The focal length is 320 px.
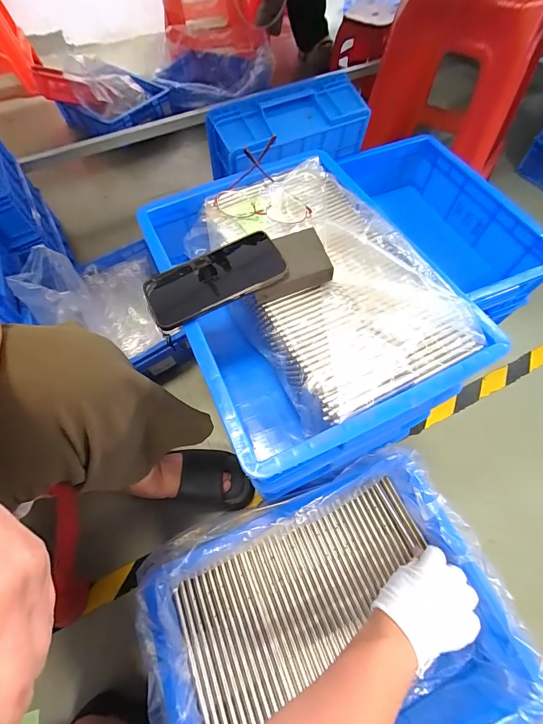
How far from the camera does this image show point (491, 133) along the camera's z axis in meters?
0.783

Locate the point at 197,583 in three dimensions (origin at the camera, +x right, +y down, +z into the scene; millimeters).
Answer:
(-104, 310, 442)

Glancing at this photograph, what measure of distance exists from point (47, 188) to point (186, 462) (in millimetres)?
1182

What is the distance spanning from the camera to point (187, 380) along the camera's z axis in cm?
79.3

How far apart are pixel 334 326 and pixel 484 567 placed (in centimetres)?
36.9

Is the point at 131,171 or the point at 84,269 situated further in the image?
the point at 131,171

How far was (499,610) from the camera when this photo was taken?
1.262ft

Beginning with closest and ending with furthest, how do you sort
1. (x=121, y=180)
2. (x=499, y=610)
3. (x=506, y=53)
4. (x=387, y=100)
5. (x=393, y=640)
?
1. (x=393, y=640)
2. (x=499, y=610)
3. (x=506, y=53)
4. (x=387, y=100)
5. (x=121, y=180)

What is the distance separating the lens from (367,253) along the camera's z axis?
1.330ft

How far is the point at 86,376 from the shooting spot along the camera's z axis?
0.282 metres

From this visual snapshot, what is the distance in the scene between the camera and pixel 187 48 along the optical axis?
1366mm

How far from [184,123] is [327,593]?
4.414 ft

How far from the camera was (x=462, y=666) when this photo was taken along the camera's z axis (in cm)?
42.9

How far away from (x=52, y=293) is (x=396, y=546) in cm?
72.4

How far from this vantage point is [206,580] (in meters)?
0.445

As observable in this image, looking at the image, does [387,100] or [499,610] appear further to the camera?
[387,100]

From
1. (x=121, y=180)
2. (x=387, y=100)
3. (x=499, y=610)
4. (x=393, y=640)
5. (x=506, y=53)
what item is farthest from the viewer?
(x=121, y=180)

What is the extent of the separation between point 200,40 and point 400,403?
5.832 ft

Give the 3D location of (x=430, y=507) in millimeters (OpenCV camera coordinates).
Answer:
(219, 200, 435)

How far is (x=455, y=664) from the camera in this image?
43.7 centimetres

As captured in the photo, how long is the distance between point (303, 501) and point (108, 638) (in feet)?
1.467

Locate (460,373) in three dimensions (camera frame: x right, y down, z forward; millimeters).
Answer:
(190, 11, 316)

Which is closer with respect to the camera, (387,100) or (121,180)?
(387,100)
